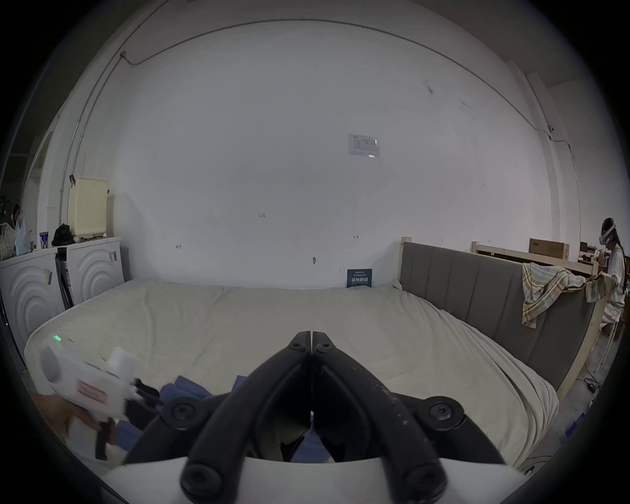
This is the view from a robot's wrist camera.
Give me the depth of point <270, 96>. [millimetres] 1010
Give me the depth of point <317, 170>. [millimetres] 1124
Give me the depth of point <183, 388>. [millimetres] 297
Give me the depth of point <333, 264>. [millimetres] 1208
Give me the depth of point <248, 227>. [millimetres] 1134
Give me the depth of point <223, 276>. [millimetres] 1156
